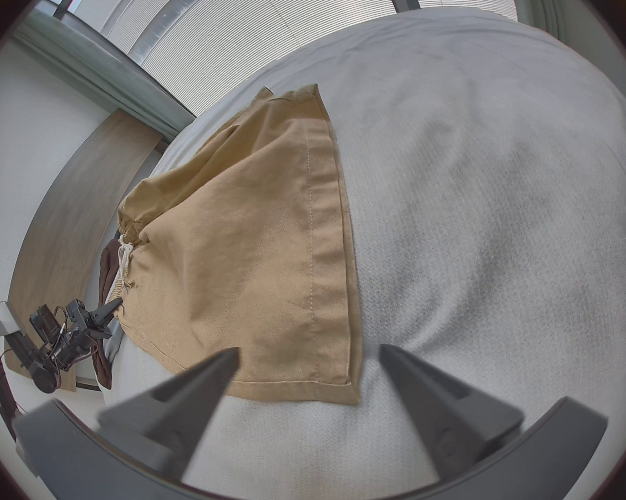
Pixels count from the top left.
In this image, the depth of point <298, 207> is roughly 4.7 inches.
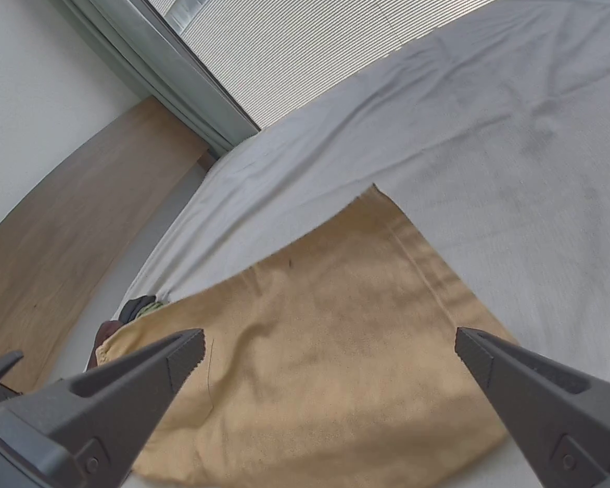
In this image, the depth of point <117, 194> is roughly 36.1 inches.
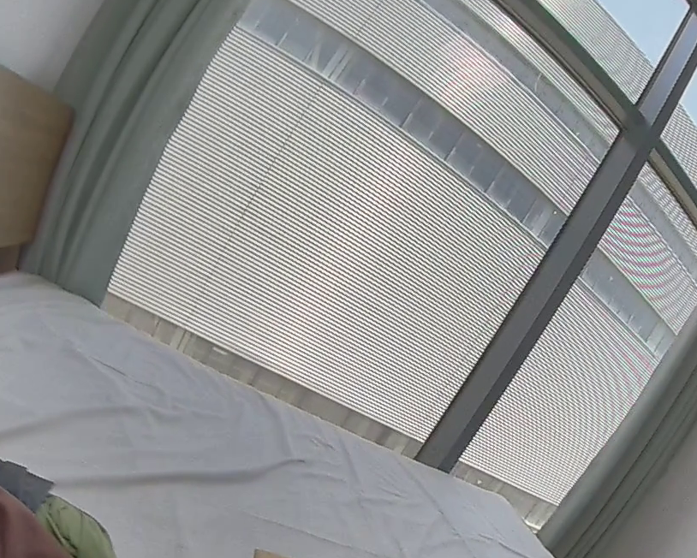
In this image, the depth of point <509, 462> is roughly 66.1 inches.
